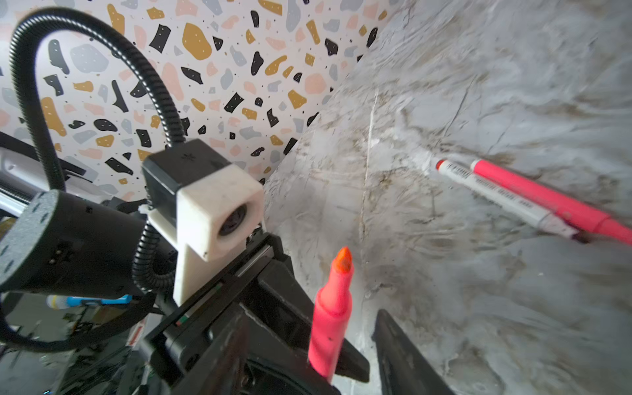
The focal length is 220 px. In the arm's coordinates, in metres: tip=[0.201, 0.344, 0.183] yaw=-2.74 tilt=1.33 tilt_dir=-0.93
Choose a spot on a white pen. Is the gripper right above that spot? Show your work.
White pen: pixel (530, 211)
Spot straight below the gripper: (447, 369)
Offset right in the image ≈ 0.107 m
Offset up in the image ≈ 0.084 m
Image right, in the arm's axes = (cos(yaw), sin(yaw)) = (cos(-2.74), sin(-2.74)) = (-0.920, -0.391)
Image up, in the arm's axes = (-sin(yaw), cos(yaw)) = (0.391, -0.920)
Move = offset right · image right + offset up · image up = 0.107 · (-0.920, -0.391) + 0.084 · (0.391, -0.920) = (-0.066, -0.119) m
Goal = tip + move = (0.201, 0.344) + (-0.066, -0.119) = (0.135, 0.225) m
Length of the move = √((-0.066)² + (-0.119)²) = 0.136 m
Lined up (within 0.02 m)? 0.136 ≥ 0.02, so no
